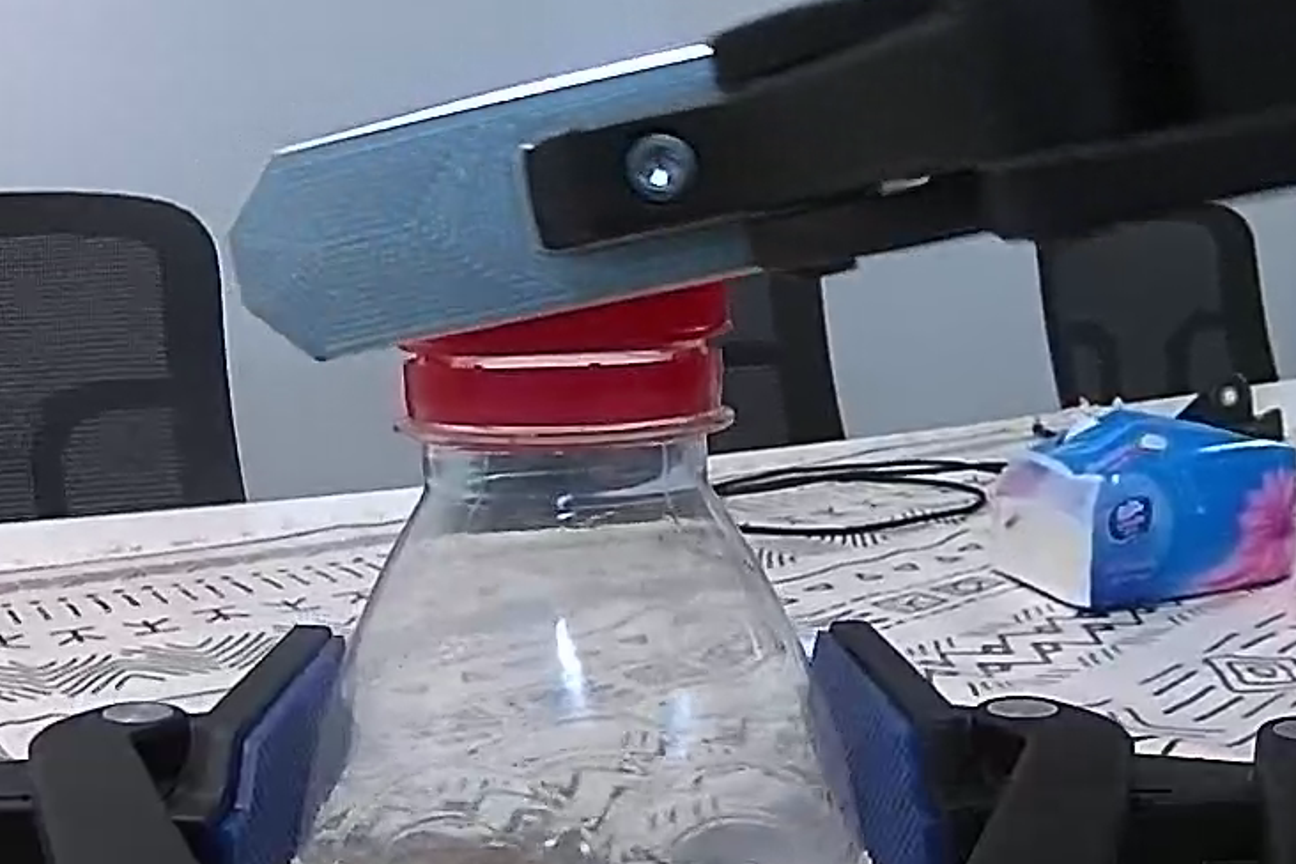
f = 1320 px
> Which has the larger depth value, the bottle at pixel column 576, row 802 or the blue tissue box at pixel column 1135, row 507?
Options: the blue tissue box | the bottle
the blue tissue box
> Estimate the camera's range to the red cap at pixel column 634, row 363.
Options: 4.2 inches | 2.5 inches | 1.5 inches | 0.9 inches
4.2 inches
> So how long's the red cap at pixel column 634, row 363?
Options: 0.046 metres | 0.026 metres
0.026 metres
